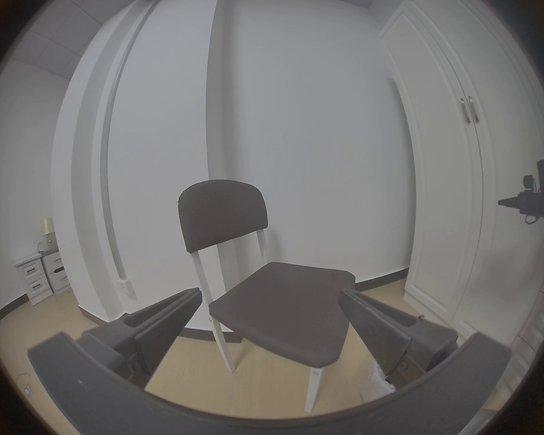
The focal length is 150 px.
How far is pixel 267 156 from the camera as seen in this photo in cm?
80.1

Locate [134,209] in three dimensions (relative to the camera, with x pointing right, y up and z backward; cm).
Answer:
(-64.3, 3.9, -54.6)

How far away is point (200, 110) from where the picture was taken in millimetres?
492

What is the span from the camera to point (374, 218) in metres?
0.871

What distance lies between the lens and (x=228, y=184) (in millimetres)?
506

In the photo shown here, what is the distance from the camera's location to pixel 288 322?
0.313 m

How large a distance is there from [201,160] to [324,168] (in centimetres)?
64.2

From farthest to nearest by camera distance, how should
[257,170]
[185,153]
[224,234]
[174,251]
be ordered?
[257,170] > [174,251] > [185,153] > [224,234]

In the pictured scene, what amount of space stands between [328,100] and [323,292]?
1.018m

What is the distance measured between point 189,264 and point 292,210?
59.5 centimetres

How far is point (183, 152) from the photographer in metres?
0.517

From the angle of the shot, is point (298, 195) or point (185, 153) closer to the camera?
point (185, 153)

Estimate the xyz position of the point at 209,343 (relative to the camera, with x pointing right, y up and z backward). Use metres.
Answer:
(-0.333, -0.682, -0.623)

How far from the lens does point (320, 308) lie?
348mm

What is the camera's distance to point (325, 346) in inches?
9.22

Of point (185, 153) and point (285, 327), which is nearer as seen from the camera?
point (285, 327)

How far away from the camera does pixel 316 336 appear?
0.863ft

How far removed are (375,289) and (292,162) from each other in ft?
3.544

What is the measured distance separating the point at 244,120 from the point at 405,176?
1126mm

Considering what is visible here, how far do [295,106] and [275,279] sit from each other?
2.986 feet

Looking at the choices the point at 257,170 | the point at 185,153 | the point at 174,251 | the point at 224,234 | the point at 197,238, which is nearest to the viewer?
the point at 197,238

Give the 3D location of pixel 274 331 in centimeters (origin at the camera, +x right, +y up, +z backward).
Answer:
(0.6, -25.7, -29.1)
